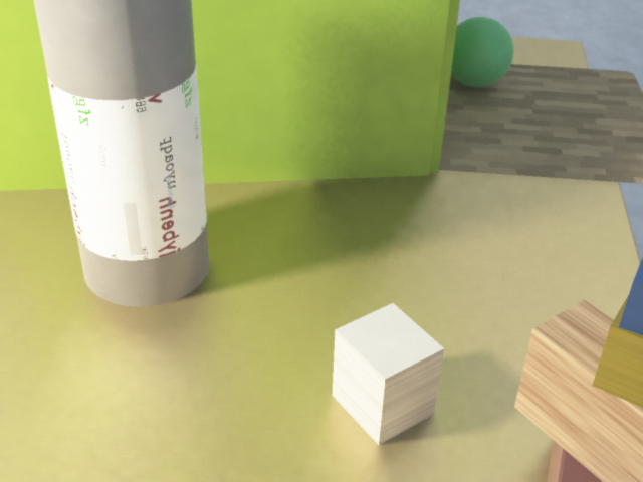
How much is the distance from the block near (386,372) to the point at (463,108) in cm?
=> 41.2cm
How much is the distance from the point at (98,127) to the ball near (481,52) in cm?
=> 42.6cm
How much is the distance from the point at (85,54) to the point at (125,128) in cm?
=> 4.8cm
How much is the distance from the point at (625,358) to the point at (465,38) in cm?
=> 51.2cm
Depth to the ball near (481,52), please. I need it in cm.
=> 80.4cm
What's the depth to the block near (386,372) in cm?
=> 46.5cm
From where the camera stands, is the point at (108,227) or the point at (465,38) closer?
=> the point at (108,227)
